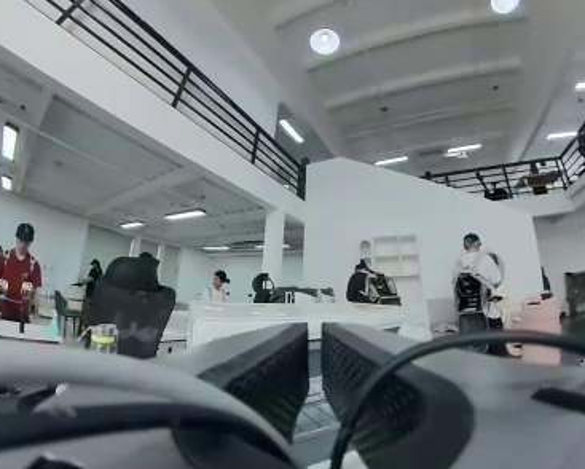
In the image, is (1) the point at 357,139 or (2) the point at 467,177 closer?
(2) the point at 467,177

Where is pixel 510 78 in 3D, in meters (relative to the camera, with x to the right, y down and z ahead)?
(5.804, -3.971, 4.084)

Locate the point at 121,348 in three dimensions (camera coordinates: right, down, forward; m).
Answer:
(-0.850, 0.589, 1.043)

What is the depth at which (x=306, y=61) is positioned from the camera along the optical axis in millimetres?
4975

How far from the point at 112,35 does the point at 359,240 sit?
4.532 m

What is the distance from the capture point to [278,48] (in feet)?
14.145

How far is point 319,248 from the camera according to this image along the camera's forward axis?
4.485 m

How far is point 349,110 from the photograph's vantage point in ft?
20.773

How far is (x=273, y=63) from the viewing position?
4182mm

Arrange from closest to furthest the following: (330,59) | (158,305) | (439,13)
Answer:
1. (158,305)
2. (439,13)
3. (330,59)

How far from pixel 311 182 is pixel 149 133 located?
334.6 cm

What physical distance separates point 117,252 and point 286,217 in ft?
16.122

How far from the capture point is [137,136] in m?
2.150

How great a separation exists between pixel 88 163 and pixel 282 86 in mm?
3939

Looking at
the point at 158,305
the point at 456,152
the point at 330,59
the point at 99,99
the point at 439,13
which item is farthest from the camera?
the point at 456,152

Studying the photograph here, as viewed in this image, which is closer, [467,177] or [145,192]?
[145,192]

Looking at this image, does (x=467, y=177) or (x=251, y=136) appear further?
(x=467, y=177)

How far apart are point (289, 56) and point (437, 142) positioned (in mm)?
5785

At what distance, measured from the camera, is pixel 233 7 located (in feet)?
10.273

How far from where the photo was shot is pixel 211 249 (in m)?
6.892

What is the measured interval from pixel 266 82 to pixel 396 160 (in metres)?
5.696

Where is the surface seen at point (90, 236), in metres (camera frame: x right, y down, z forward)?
(-5.132, 0.204, 5.203)

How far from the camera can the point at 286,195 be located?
4.267 metres
